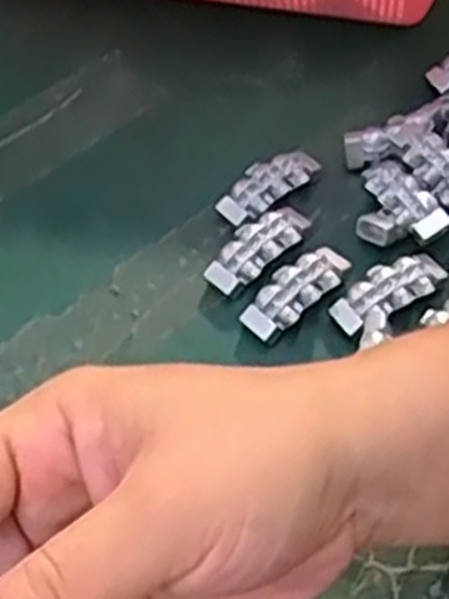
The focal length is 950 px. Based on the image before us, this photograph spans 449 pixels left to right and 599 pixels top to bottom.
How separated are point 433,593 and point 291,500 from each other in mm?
112

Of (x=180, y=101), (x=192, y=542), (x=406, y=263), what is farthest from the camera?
(x=180, y=101)

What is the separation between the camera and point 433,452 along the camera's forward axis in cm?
24.3

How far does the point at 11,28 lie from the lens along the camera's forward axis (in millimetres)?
474

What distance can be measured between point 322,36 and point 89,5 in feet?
0.398

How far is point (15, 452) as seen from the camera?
227mm

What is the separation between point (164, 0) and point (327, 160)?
0.137m

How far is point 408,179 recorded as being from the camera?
0.380 metres

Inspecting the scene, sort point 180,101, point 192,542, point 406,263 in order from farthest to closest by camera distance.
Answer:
point 180,101, point 406,263, point 192,542

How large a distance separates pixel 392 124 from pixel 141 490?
241 mm

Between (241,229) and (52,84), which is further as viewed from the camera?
(52,84)

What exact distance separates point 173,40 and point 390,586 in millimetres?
281

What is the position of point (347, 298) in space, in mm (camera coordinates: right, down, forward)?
(47, 0, 362)

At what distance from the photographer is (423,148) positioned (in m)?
0.381

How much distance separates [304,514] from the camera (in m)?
0.221

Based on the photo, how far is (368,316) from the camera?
0.353 meters

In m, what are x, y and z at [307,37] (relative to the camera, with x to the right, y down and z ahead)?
(0.041, -0.131, 0.462)

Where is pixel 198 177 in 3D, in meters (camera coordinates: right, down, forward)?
(-0.011, -0.053, 0.409)

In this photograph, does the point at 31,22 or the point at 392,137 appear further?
the point at 31,22

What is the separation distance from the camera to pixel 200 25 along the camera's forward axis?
0.467 m

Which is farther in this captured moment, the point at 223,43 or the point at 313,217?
the point at 223,43

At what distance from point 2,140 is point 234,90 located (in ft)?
0.353

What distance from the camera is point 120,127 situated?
430 mm
